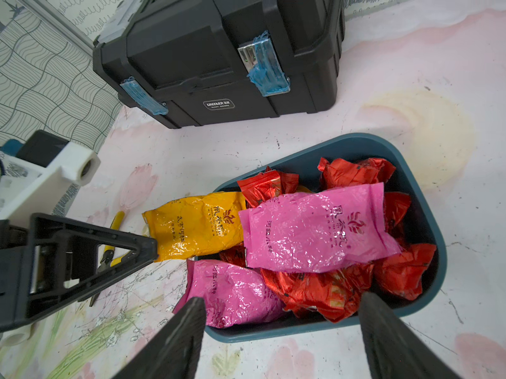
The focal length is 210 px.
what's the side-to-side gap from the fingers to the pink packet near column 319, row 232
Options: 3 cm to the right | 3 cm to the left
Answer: 3 cm to the right
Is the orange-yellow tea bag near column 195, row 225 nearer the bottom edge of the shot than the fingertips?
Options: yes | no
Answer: no
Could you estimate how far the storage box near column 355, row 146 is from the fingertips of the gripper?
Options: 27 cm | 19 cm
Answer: 19 cm
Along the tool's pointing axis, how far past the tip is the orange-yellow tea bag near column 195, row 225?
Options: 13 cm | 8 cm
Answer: 13 cm
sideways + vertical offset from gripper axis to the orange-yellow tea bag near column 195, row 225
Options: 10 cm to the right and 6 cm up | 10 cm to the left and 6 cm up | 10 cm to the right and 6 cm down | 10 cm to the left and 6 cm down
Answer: 10 cm to the left and 6 cm down
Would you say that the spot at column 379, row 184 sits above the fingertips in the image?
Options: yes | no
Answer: yes
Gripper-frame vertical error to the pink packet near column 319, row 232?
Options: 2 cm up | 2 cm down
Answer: 2 cm down
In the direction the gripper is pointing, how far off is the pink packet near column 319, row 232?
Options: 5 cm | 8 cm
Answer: 8 cm
